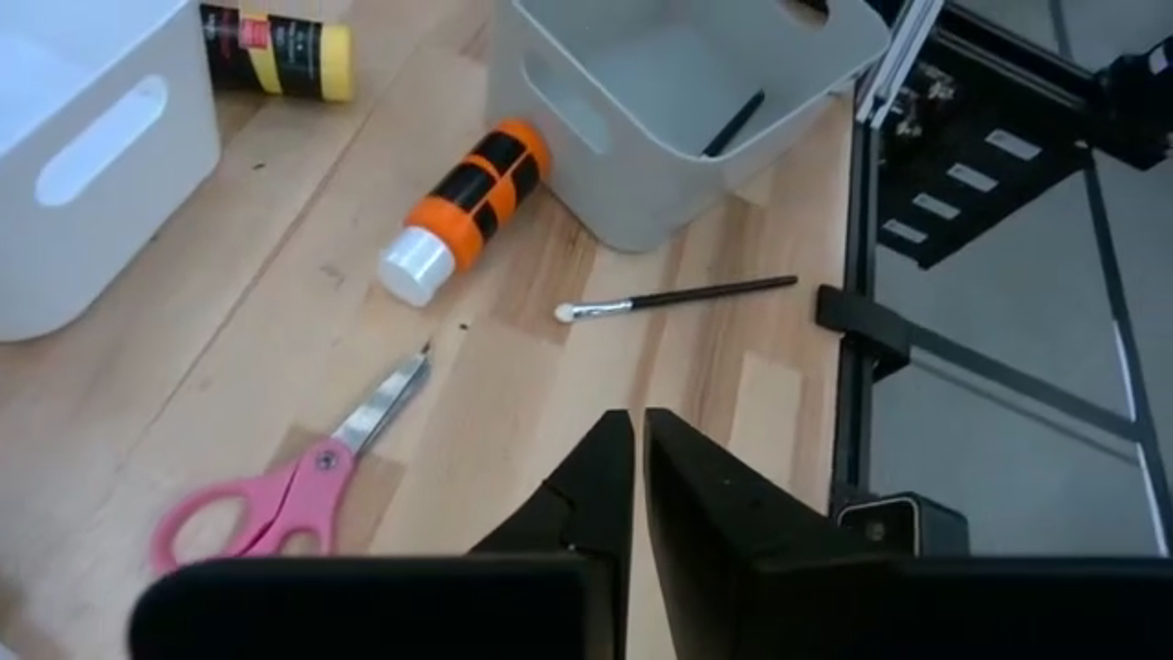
Operator: Which object has less sideways clearance from the picture's right border, the orange bottle at pixel [466, 209] or the pink scissors?
Robot: the orange bottle
Operator: If the pink scissors tows the orange bottle at pixel [466, 209] behind it, which way is the pair heading in the image, left or right?
Robot: left
Operator: With y measured upward from the image's bottom edge, is the y of the pink scissors greater than the y of the orange bottle at pixel [466, 209]?
Robot: no
